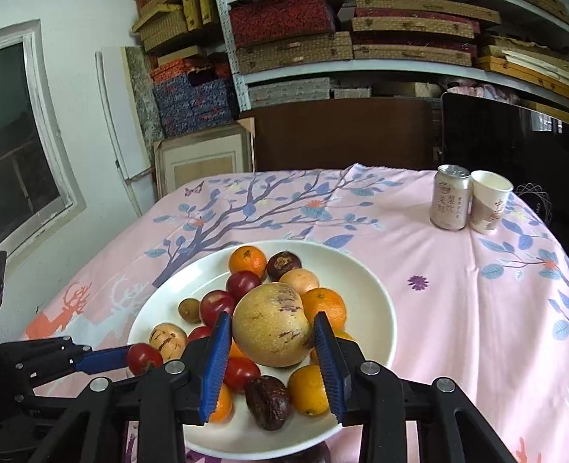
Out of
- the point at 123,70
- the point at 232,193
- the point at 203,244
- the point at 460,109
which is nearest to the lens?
the point at 203,244

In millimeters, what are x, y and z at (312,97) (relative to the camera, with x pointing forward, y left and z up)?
(1096, -135, 624)

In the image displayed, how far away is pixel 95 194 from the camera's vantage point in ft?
3.599

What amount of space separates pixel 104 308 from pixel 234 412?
10.21 inches

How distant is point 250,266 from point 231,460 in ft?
0.663

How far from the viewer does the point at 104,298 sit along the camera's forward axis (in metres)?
0.317

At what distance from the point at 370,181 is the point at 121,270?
507 mm

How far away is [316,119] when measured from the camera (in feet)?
3.558

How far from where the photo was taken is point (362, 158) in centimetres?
108.8

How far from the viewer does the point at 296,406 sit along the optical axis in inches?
5.89

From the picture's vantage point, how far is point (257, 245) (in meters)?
0.333

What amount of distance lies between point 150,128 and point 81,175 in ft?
1.767

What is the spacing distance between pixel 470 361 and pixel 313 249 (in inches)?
8.53

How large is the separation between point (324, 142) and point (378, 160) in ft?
0.834

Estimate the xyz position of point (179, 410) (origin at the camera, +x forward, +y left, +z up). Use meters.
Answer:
(0.057, 0.030, -0.051)

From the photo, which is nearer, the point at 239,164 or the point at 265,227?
the point at 265,227

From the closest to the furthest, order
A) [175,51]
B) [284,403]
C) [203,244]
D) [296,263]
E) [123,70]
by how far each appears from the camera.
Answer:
[284,403] < [296,263] < [203,244] < [123,70] < [175,51]

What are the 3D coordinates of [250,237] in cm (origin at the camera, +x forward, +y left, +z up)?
(41.0, 5.4, -1.0)

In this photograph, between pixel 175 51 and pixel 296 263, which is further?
pixel 175 51

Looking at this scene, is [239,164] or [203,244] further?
[239,164]

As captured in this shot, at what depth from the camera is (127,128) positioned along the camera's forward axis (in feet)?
3.999

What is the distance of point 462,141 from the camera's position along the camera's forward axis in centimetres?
82.4

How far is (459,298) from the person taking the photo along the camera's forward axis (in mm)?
238
